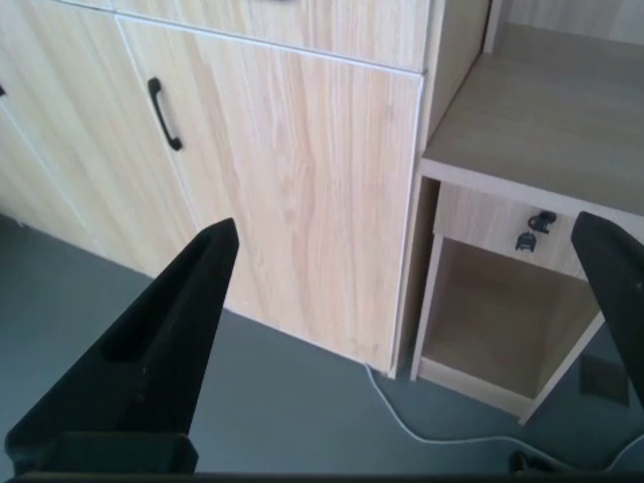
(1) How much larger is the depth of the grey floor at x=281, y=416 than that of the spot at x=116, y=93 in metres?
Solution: The difference in camera distance, the grey floor at x=281, y=416 minus the spot at x=116, y=93, is 0.320m.
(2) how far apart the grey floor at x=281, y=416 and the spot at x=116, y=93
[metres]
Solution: The grey floor at x=281, y=416 and the spot at x=116, y=93 sit about 0.763m from each other.
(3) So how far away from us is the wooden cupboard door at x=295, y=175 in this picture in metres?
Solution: The estimated depth of the wooden cupboard door at x=295, y=175 from the camera is 0.674m.
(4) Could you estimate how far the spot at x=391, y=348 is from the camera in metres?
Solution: In this image, the depth of the spot at x=391, y=348 is roughly 0.917m.
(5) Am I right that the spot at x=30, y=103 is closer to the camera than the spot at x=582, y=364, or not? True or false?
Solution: True.
